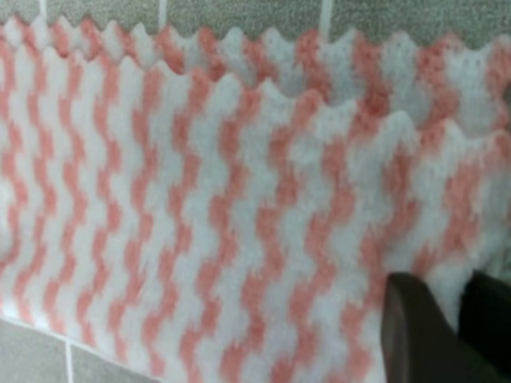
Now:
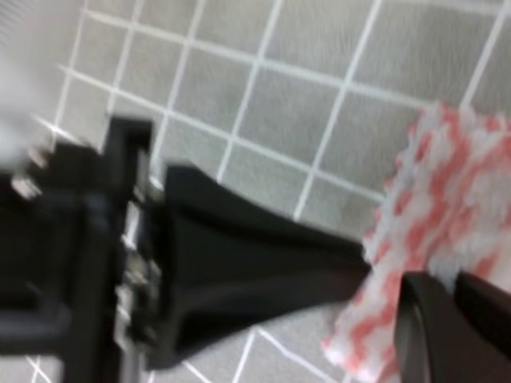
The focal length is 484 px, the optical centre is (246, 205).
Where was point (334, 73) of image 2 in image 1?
out of view
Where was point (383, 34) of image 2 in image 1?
out of view
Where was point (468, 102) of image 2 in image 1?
out of view
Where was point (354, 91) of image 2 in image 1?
out of view
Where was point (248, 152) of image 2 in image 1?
out of view
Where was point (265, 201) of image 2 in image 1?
out of view
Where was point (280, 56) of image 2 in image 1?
out of view
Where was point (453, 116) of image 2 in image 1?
out of view
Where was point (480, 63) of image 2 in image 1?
out of view
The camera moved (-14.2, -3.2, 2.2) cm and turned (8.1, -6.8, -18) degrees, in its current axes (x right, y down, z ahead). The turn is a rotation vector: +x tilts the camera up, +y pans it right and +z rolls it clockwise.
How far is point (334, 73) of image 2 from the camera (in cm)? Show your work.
Match in image 1: out of view, so can't triangulate
Depth by eye: about 21.0 cm
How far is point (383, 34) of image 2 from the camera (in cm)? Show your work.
Match in image 1: out of view, so can't triangulate
Depth by eye: about 19.8 cm
